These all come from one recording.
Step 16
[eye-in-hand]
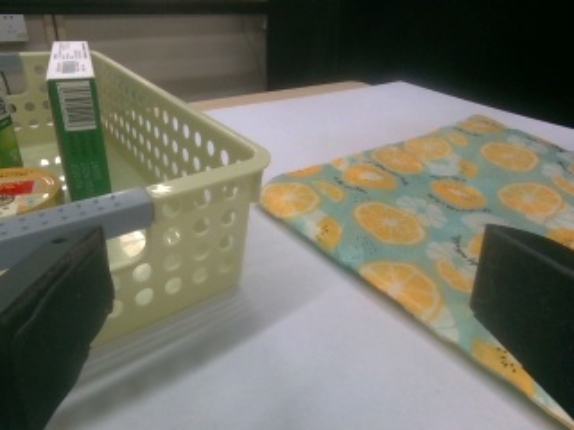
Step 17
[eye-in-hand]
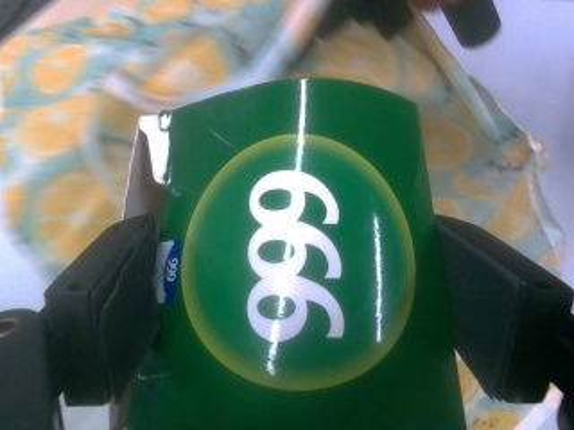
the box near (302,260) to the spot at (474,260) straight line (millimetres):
34
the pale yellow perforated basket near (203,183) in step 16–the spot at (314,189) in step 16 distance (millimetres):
170
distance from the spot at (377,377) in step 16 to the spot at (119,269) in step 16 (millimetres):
131
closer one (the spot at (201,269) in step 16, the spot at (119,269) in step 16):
spot at (119,269) in step 16
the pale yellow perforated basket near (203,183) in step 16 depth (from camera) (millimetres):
158
